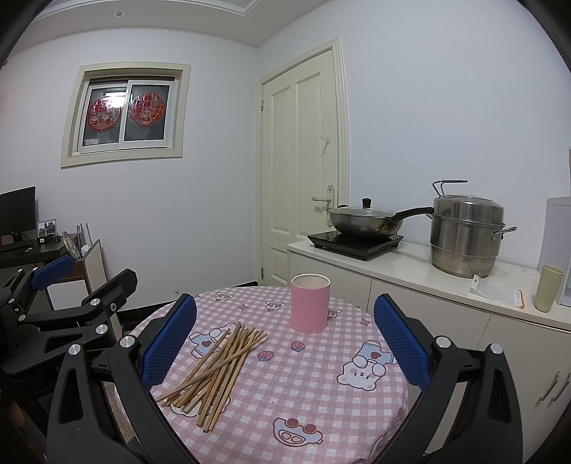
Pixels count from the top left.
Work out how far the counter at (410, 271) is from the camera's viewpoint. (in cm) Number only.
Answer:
57.7
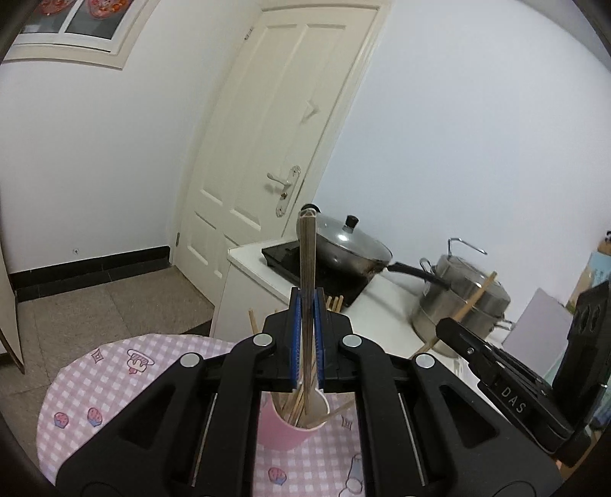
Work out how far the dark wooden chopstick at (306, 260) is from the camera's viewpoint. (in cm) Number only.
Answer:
10.6
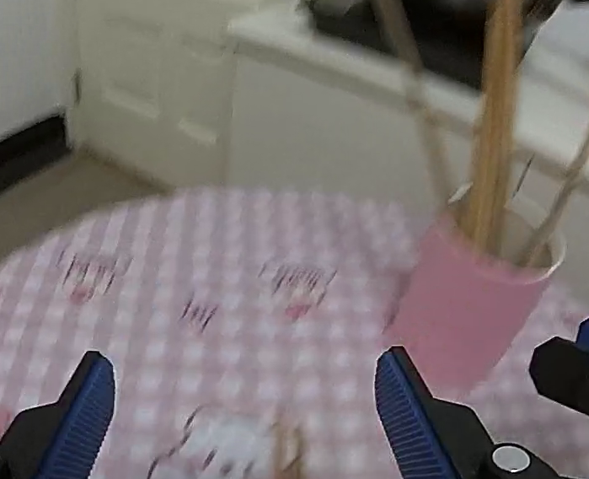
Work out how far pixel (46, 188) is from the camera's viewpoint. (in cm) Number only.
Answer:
152.9
